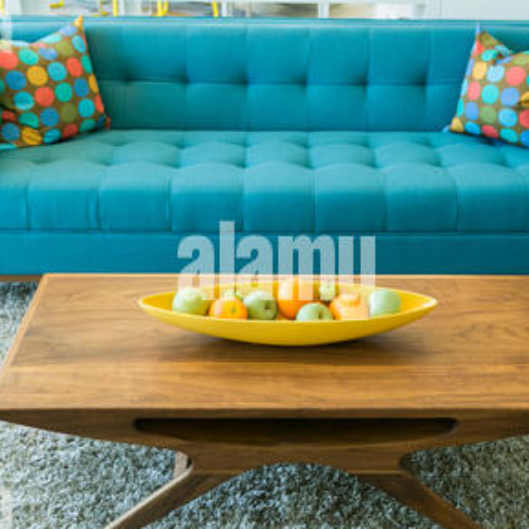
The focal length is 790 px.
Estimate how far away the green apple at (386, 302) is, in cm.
159.0
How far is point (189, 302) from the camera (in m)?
1.592
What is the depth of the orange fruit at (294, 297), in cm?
161.8
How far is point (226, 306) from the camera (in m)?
1.577
